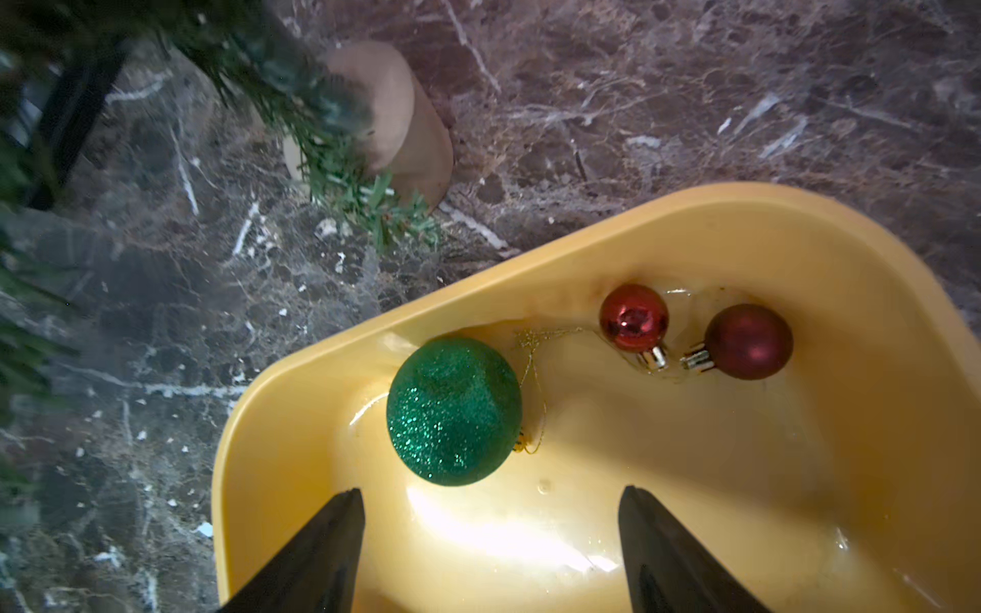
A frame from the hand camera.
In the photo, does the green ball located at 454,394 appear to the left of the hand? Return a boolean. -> True
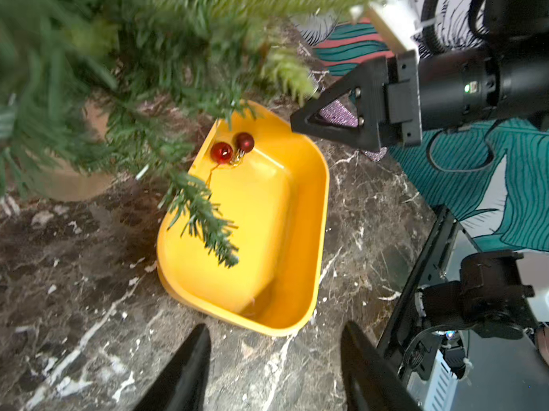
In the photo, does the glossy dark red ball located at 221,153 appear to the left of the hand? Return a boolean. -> True
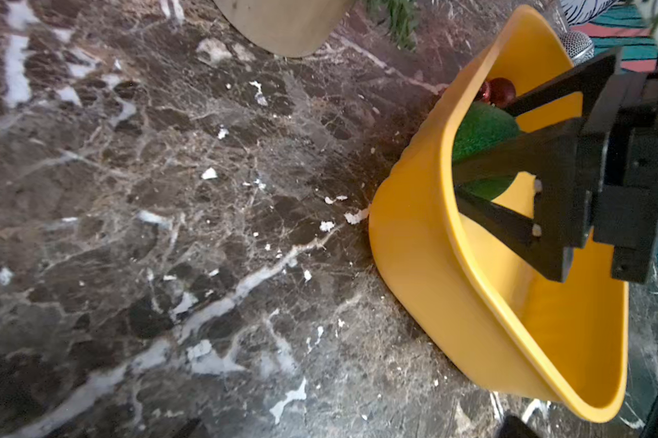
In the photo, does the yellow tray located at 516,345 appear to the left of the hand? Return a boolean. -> False
